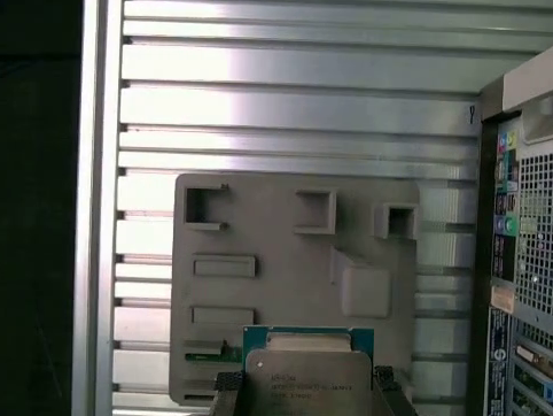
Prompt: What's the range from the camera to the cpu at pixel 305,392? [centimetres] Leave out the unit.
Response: 15.0

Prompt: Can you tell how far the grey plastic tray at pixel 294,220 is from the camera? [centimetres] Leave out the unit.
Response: 40.9

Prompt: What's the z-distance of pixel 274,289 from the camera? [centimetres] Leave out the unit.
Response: 40.9

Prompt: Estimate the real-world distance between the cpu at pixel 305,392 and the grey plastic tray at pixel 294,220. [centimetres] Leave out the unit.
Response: 26.3

